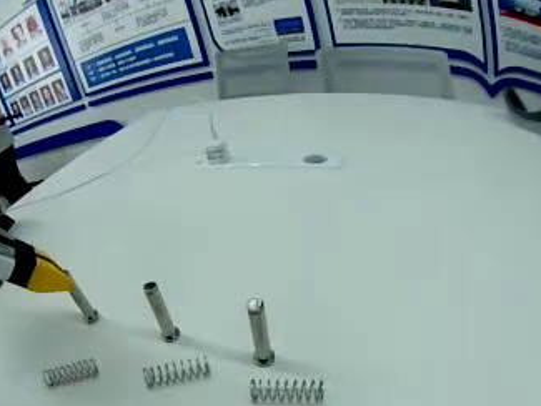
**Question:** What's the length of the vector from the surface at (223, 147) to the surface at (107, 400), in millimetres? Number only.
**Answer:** 463

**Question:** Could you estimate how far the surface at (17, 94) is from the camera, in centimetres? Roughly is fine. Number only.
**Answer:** 277

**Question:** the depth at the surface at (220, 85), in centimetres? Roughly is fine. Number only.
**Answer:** 206

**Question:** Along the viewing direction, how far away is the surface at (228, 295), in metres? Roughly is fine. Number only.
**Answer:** 0.32

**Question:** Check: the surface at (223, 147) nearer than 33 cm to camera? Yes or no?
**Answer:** no

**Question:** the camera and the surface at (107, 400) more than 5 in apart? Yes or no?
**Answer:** yes

